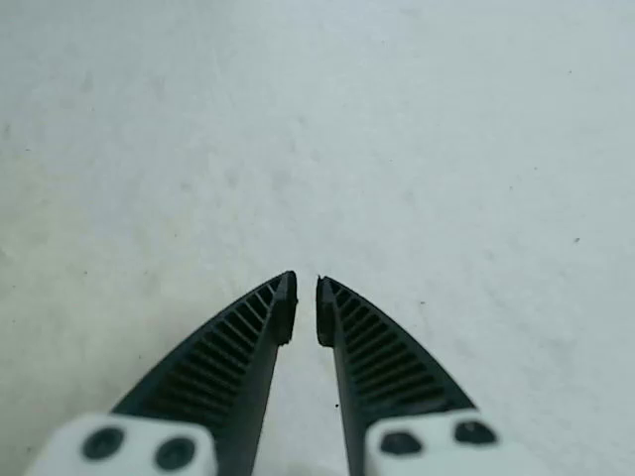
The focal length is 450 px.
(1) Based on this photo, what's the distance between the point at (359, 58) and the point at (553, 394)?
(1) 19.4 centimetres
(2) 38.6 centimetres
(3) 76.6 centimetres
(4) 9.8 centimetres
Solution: 1
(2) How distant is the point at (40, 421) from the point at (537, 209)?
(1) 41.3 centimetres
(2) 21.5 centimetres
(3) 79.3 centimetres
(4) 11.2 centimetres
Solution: 2
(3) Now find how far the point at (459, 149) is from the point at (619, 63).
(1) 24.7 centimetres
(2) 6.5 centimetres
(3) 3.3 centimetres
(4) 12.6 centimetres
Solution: 4
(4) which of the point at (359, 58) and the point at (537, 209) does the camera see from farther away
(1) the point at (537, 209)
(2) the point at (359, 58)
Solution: 2
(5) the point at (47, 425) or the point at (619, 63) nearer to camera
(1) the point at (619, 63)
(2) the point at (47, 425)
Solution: 2
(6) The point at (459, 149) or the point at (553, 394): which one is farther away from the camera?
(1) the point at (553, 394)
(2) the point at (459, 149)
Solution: 2
